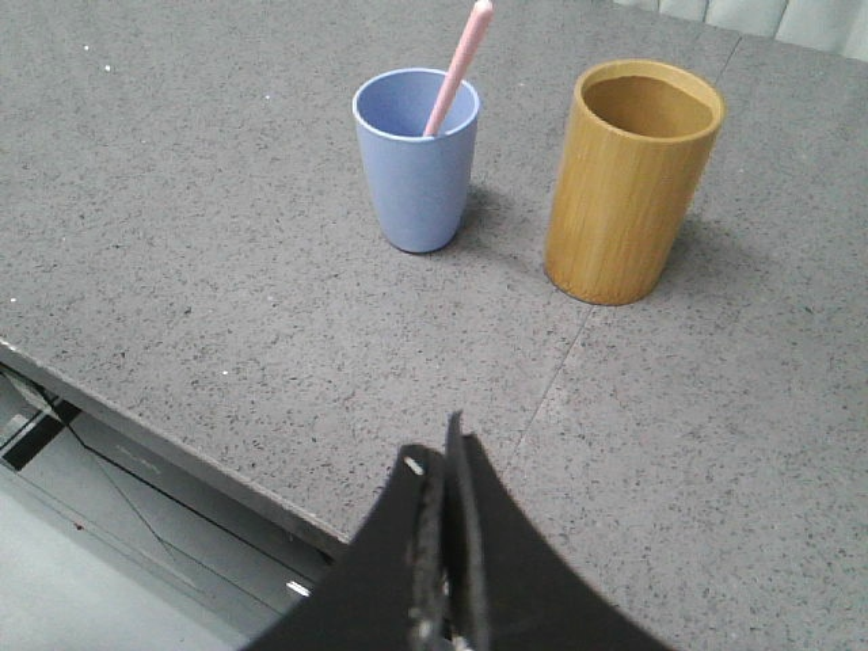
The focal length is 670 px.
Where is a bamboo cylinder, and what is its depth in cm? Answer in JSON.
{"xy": [640, 172], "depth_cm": 35.8}
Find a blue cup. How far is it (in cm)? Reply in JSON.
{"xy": [417, 175], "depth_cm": 40.8}
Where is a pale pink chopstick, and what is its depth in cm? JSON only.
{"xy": [453, 82], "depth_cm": 34.2}
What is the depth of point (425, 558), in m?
0.08
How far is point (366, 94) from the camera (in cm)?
42.6
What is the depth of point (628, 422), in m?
0.39
